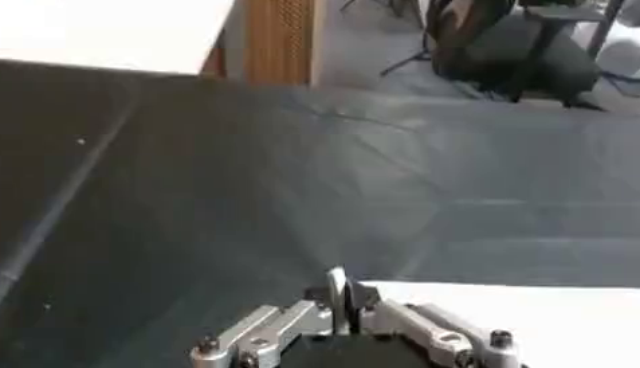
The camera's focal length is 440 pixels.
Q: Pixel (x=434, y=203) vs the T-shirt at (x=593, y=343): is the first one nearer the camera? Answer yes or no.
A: no
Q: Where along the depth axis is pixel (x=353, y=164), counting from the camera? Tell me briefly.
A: Measured from the camera, pixel (x=353, y=164) is 30.6 centimeters away.
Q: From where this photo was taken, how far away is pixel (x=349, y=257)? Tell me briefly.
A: In camera coordinates, pixel (x=349, y=257) has a depth of 24.3 centimeters.
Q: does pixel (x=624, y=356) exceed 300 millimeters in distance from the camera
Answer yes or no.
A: no
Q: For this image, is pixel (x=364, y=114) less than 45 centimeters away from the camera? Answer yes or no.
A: yes
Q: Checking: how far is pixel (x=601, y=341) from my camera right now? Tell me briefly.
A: Pixel (x=601, y=341) is at a depth of 21.2 centimeters.
